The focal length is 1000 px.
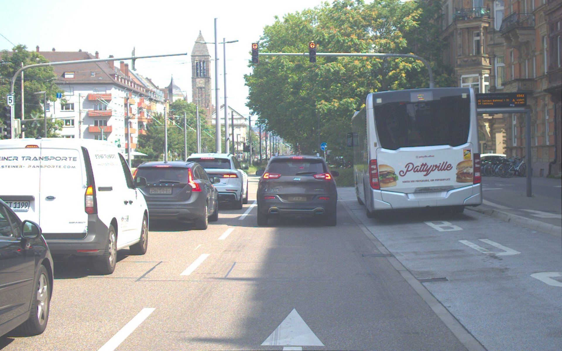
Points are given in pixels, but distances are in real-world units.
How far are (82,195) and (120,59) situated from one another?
27647 millimetres

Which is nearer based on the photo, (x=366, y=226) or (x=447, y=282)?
(x=447, y=282)

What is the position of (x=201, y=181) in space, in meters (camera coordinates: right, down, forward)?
(-1.64, 0.20, 21.16)

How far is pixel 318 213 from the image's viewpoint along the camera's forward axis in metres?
22.5

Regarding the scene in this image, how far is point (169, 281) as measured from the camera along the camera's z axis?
1258cm

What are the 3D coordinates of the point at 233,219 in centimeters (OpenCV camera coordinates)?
(-115, 118, 2519)

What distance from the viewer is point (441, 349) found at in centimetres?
826

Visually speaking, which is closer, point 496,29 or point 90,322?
point 90,322

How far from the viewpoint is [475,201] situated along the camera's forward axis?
73.5 ft

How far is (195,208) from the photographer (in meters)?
21.0

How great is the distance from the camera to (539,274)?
496 inches

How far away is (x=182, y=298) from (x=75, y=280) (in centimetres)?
205

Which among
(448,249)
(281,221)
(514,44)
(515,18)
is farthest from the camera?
(514,44)

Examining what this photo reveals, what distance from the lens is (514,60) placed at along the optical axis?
62.3m

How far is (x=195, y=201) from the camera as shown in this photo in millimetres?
21026

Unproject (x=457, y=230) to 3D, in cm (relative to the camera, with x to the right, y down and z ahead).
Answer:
(361, 118, 2021)

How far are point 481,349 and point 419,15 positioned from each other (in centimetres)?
7234

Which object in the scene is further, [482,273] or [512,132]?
[512,132]

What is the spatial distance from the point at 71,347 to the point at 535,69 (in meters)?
52.9

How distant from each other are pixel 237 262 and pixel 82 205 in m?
3.22

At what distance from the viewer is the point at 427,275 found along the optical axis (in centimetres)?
1325

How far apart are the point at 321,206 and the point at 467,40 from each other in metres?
57.5

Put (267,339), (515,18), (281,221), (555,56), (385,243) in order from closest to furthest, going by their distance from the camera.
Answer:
(267,339) < (385,243) < (281,221) < (555,56) < (515,18)
